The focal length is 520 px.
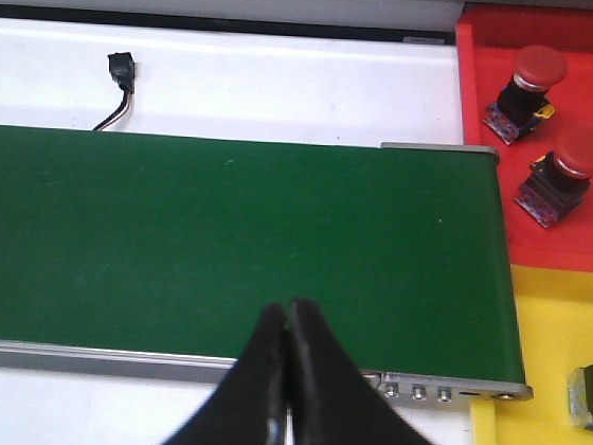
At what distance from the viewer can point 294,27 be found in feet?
1.64

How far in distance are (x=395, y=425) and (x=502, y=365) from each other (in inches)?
9.57

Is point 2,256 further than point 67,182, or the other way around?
point 67,182

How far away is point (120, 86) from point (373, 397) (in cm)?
44.1

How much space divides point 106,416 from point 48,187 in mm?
152

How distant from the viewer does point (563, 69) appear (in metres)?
0.37

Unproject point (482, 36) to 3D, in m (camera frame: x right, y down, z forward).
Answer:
(0.168, -0.168, 0.472)

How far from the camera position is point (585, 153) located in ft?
1.10

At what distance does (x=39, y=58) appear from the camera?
1.579ft

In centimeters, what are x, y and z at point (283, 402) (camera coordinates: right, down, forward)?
(-0.2, 2.7, 8.1)

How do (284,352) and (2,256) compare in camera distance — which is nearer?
(284,352)

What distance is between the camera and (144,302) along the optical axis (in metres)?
0.30

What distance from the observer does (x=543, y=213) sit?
0.39 m

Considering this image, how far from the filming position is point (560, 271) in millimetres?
351

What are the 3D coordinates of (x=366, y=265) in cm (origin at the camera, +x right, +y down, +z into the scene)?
(4.2, 2.5, 31.3)

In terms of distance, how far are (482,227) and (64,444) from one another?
29.2cm

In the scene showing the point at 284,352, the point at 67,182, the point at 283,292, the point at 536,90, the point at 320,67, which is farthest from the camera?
the point at 320,67

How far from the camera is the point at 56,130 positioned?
1.168 ft

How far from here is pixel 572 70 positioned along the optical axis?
469 mm

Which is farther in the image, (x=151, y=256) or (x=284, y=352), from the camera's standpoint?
(x=151, y=256)

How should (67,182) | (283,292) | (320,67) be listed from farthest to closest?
1. (320,67)
2. (67,182)
3. (283,292)

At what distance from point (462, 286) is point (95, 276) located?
215 mm

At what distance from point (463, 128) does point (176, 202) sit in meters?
0.23
